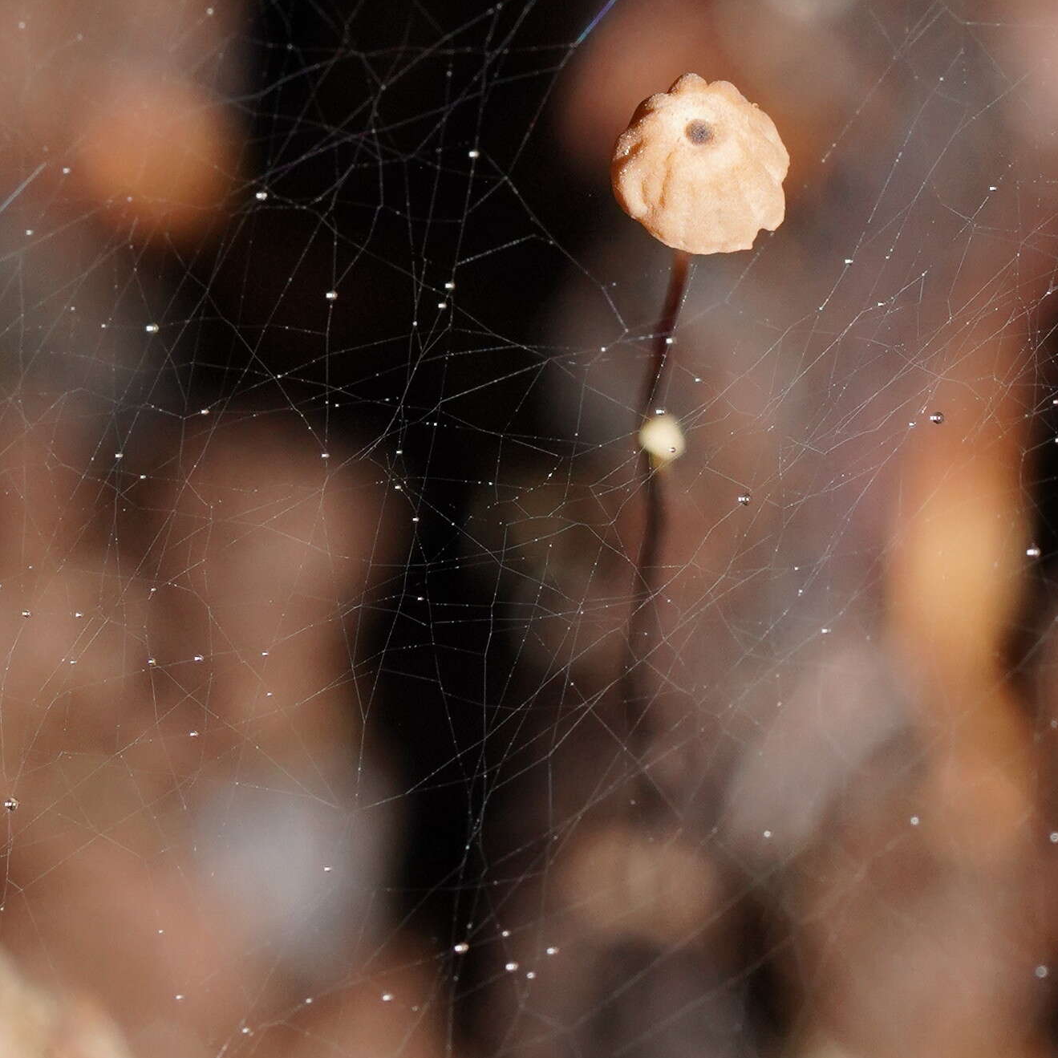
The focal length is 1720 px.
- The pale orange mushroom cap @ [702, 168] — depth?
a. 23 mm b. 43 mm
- b
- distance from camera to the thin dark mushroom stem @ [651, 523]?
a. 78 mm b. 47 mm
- b
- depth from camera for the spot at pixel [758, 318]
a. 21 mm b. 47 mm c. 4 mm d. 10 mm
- b
